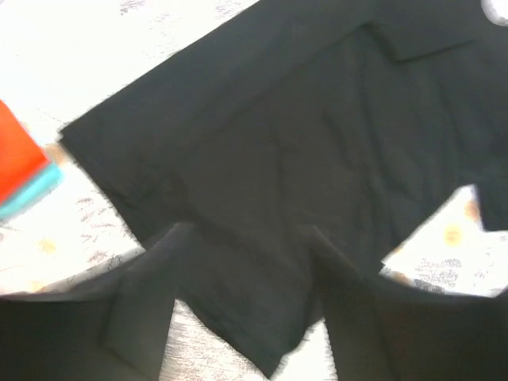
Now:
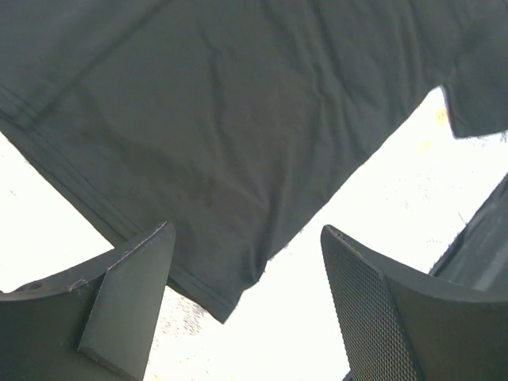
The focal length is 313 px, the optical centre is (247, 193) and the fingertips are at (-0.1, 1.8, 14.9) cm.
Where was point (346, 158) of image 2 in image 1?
[382, 244]
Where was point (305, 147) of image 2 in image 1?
[349, 232]
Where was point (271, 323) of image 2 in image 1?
out of view
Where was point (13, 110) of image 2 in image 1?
[126, 192]
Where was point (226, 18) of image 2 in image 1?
[293, 122]
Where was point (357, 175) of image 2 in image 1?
[390, 259]
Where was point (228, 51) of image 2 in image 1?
[293, 149]
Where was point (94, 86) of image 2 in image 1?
[185, 175]
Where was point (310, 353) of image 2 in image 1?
out of view
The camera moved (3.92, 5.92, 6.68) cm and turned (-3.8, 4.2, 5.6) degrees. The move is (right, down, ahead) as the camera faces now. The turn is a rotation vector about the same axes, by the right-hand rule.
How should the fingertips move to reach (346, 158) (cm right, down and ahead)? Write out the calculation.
In image 1: (382, 244)
Lens distortion: small
Without the rotation = (382, 244) rotated by (3.8, -4.2, -5.6) degrees = (358, 210)
Parallax in y = 210 - 158 = 52 px
Pixels from centre = 210 - 193 = 17 px
Depth = (focal length * move down - pixels from centre * move ahead) / parallax = (313 * 5.92 - 17 * 6.68) / 52 = (1852.96 - 113.56) / 52 = 1739.4 / 52 = 33.5 cm
Right of the camera = (x - centre x) * depth / focal length = (346 - 247) * 33.5 / 313 = 10.6 cm
Down from the camera = (y - centre y) * depth / focal length = (158 - 193) * 33.5 / 313 = -3.7 cm
Offset = (right, down, depth) - fingertips = (10.6, -3.7, 33.5) - (-0.1, 1.8, 14.9) = (10.7, -5.5, 18.6) cm
If I closed now, would that point be between the fingertips? no
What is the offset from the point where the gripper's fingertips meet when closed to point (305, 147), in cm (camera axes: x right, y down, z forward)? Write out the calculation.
In image 1: (349, 232)
Lens distortion: small
Without the rotation = (349, 232) rotated by (3.8, -4.2, -5.6) degrees = (326, 202)
Parallax in y = 202 - 147 = 55 px
Pixels from centre = 202 - 193 = 9 px
Depth = (focal length * move down - pixels from centre * move ahead) / parallax = (313 * 5.92 - 9 * 6.68) / 55 = (1852.96 - 60.12) / 55 = 1792.84 / 55 = 32.6 cm
Right of the camera = (x - centre x) * depth / focal length = (305 - 247) * 32.6 / 313 = 6.0 cm
Down from the camera = (y - centre y) * depth / focal length = (147 - 193) * 32.6 / 313 = -4.8 cm
Offset = (right, down, depth) - fingertips = (6.0, -4.8, 32.6) - (-0.1, 1.8, 14.9) = (6.1, -6.6, 17.7) cm
If I closed now, would that point be between the fingertips? no
